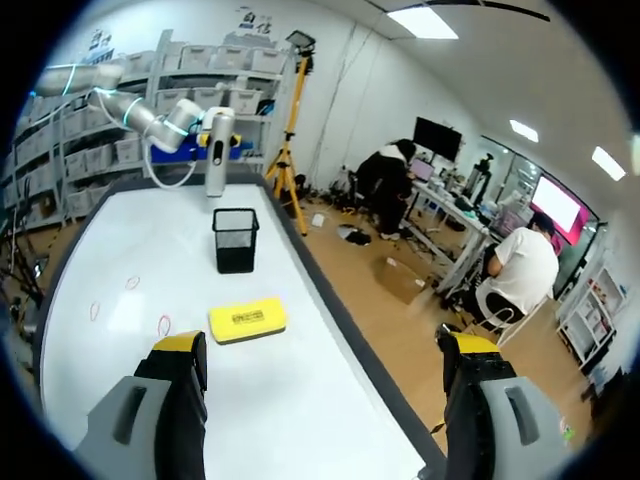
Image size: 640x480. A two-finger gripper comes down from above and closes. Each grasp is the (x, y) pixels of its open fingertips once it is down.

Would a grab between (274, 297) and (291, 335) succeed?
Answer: No

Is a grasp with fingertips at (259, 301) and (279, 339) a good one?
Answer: Yes

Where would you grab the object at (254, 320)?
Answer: [[239, 302], [257, 349]]

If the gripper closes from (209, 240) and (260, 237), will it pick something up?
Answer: Yes

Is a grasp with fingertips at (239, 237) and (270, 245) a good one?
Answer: Yes

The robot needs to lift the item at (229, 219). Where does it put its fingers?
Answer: [[210, 233], [259, 231]]

